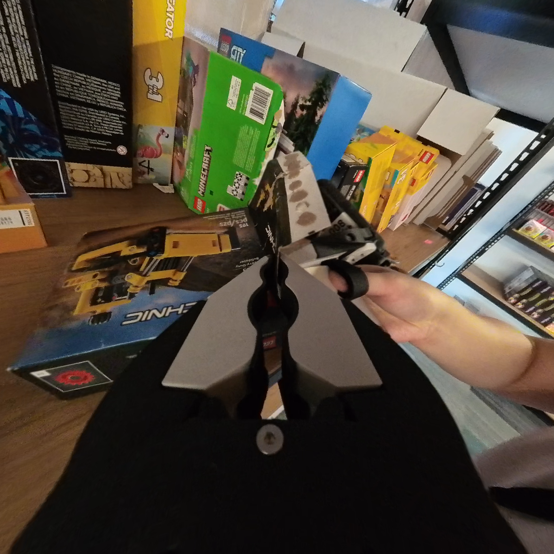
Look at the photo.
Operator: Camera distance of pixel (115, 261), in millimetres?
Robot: 166 mm
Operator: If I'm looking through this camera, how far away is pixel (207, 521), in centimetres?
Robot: 4.0 cm
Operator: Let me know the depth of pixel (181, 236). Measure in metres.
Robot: 0.186 m
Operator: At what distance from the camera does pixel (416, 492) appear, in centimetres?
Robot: 4.3 cm
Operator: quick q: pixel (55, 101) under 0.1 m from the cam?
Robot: No
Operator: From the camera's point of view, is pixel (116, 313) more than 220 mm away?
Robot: No
